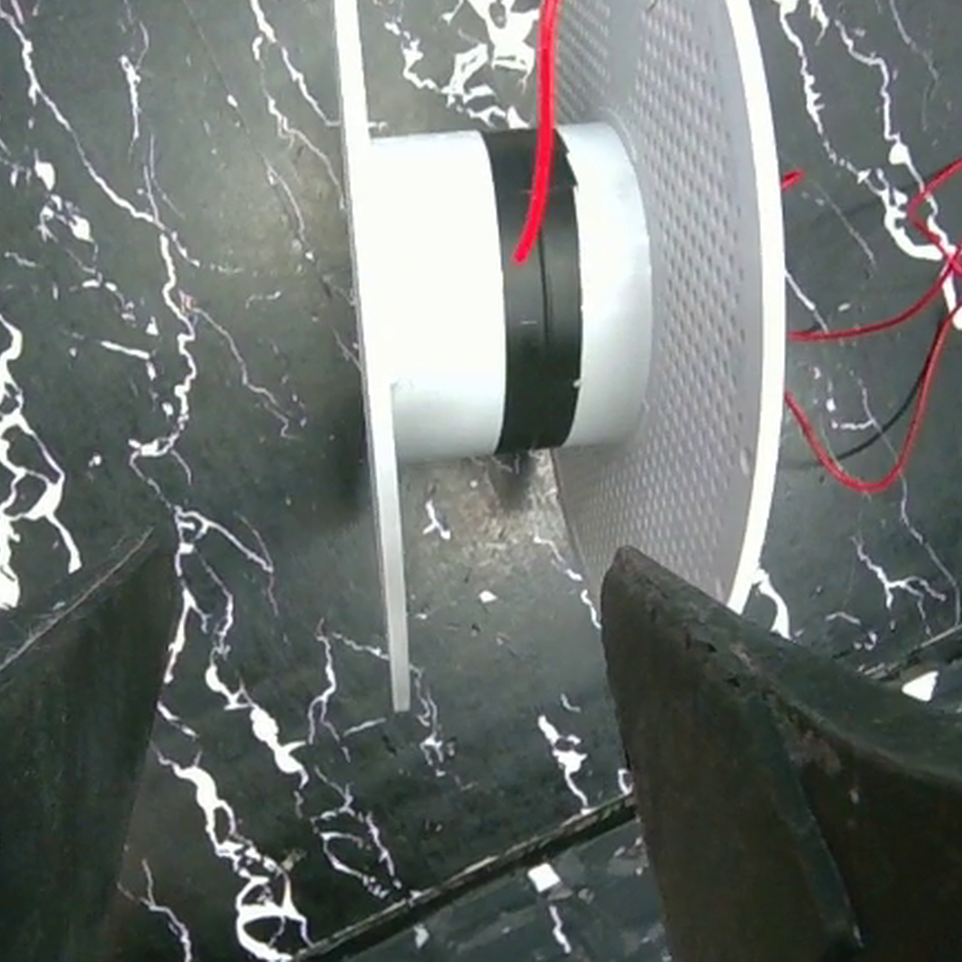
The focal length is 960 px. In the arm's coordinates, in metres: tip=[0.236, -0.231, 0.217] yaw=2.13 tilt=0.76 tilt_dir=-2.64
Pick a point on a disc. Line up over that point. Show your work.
Disc: at (657, 41)
Where the gripper would land: (357, 424)
Offset right in the picture ~ 0.055 m
Offset up in the picture ~ 0.090 m
Picture right, in the arm's axes = (cos(yaw), sin(yaw)) = (cos(2.13), sin(2.13)) = (-0.531, 0.848)
Picture up, in the arm's axes = (-sin(yaw), cos(yaw)) = (-0.848, -0.531)
Move = offset right * picture right + offset up * picture up = 0.055 * (-0.531, 0.848) + 0.090 * (-0.848, -0.531) = (-0.106, -0.001) m
New position = tip + move = (0.236, -0.231) + (-0.106, -0.001) = (0.130, -0.232) m
Distance to move = sqrt((-0.106)**2 + (-0.001)**2) = 0.106 m
Lined up already (within 0.02 m)? 0.106 >= 0.02, so no
